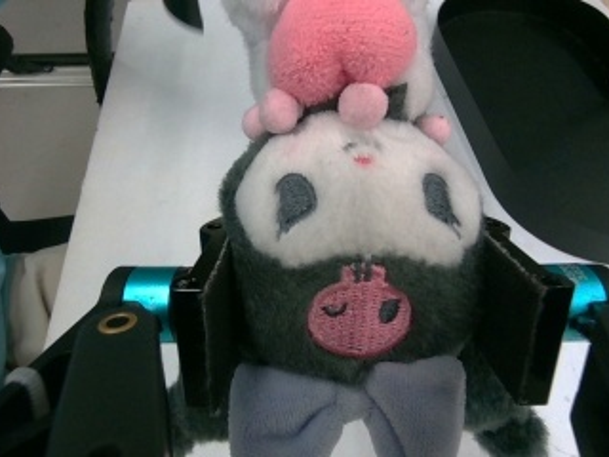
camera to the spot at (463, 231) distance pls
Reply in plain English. It's about 6.7 centimeters away.
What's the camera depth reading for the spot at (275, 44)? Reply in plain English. It's 7.1 centimeters away.
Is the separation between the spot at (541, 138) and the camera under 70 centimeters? yes
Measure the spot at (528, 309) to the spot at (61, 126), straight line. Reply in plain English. ~146.1 centimeters
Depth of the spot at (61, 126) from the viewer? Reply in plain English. Roughly 126.1 centimeters from the viewpoint.
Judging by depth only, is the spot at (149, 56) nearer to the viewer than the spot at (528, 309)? no
